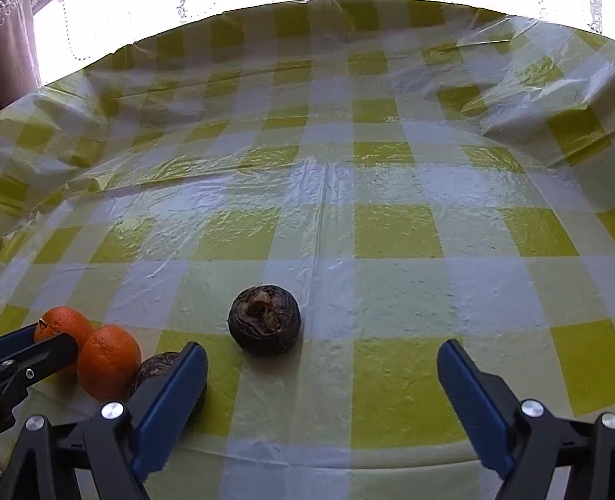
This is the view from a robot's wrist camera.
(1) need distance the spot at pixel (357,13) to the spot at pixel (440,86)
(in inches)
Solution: 8.1 inches
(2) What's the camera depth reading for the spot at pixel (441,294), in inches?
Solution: 6.5 inches
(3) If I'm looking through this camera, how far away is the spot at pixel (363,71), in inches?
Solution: 15.8 inches
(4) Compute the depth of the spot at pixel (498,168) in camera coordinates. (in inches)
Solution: 9.9 inches
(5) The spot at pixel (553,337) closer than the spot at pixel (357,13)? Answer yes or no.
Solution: yes
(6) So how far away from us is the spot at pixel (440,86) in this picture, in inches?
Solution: 13.8 inches
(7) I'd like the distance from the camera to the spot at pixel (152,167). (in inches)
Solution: 13.5 inches
